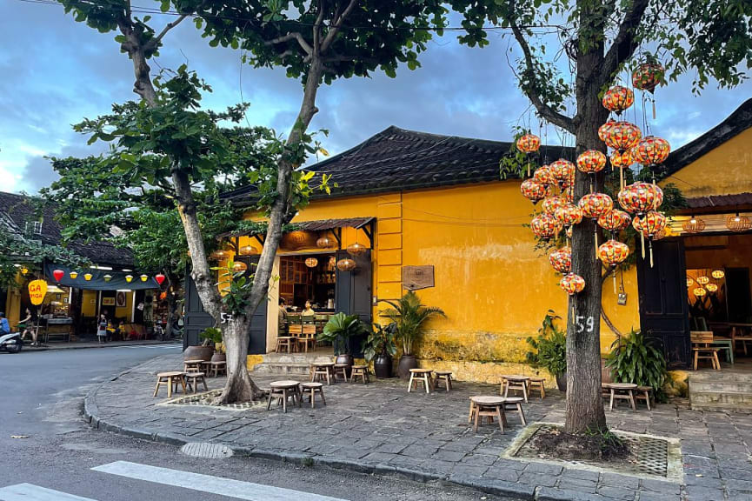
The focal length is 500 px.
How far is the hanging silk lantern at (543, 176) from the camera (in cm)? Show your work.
Edges: (538, 167), (547, 186)
True size ≈ 27.1 cm
Size in the image = √((547 − 538)² + (186 − 167)²) = 21 px
Distance = focal length × true size / size in the image = 500 × 27.1 / 21 = 645.2 cm
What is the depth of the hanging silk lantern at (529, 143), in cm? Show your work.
Edges: (515, 143), (540, 143)
True size ≈ 34.0 cm
Size in the image = 540 − 515 = 25 px
Distance = focal length × true size / size in the image = 500 × 34.0 / 25 = 680.0 cm
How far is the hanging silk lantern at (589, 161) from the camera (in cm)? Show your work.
Edges: (576, 161), (606, 161)
True size ≈ 35.6 cm
Size in the image = 606 − 576 = 30 px
Distance = focal length × true size / size in the image = 500 × 35.6 / 30 = 593.3 cm
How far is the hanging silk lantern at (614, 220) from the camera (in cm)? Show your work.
Edges: (597, 220), (631, 220)
True size ≈ 37.7 cm
Size in the image = 631 − 597 = 34 px
Distance = focal length × true size / size in the image = 500 × 37.7 / 34 = 554.4 cm
